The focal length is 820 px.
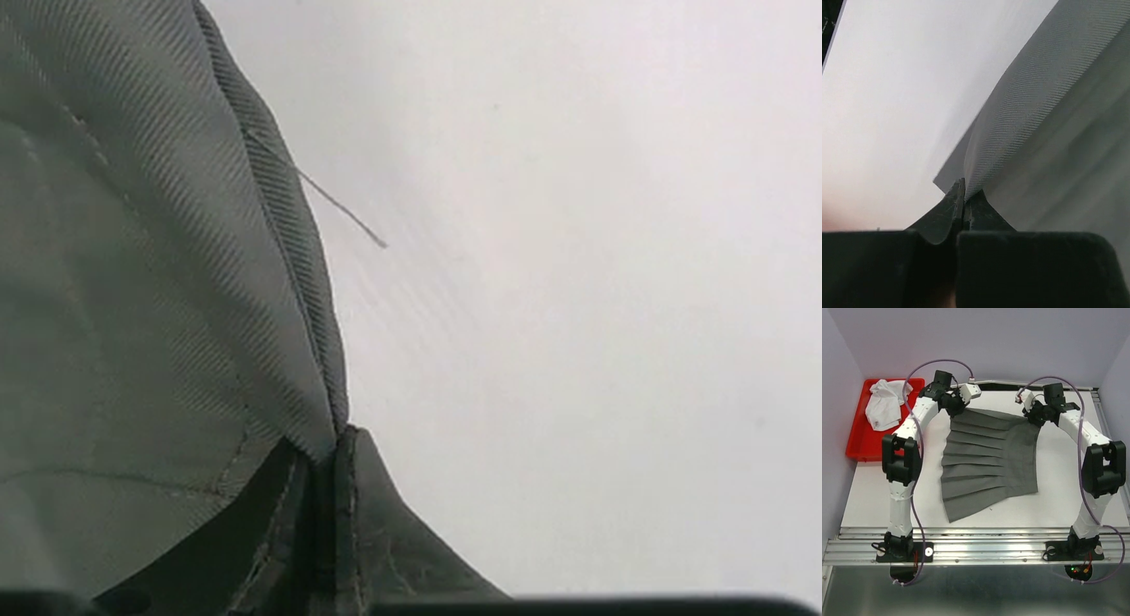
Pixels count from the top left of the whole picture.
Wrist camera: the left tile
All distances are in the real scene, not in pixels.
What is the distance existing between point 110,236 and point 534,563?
198mm

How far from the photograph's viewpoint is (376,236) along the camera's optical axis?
267 millimetres

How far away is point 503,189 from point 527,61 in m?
0.043

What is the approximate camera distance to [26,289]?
20.4cm

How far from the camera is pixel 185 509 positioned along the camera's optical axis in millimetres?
199

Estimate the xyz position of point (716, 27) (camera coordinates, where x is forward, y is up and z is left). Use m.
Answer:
(0.310, 0.102, -0.111)

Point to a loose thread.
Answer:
[343, 215]

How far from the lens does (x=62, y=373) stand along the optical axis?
20.6 cm

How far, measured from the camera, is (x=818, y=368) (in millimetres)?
350

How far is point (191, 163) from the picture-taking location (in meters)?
0.141

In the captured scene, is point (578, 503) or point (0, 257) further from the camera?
point (578, 503)

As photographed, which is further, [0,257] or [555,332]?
[555,332]

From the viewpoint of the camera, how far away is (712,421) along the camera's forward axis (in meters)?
0.332

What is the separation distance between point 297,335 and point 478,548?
0.182m

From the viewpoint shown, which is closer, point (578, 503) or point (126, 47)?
point (126, 47)

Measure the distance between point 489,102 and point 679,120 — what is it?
79mm

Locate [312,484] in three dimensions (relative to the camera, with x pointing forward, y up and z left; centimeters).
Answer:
(11.7, -2.5, 1.4)

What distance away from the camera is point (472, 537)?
295 mm
